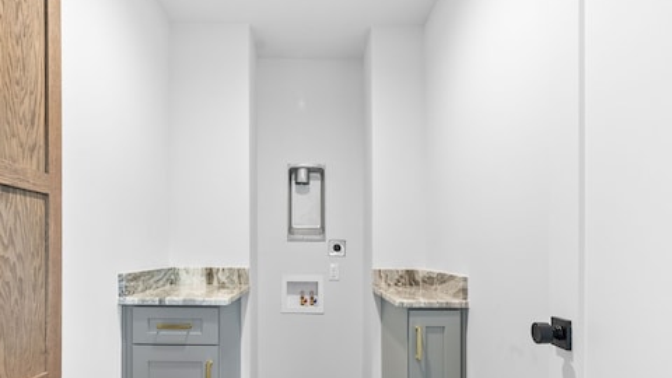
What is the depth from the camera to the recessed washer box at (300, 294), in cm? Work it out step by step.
Edge pixels: (281, 294), (323, 294)
Actual size across the view ~ 31.4 cm
Size in pixels = 323 - 281 = 42 px
Focal length ~ 490 px
Distance from the camera = focal length * actual size / size in pixels = 490 * 31.4 / 42 = 366.3 cm
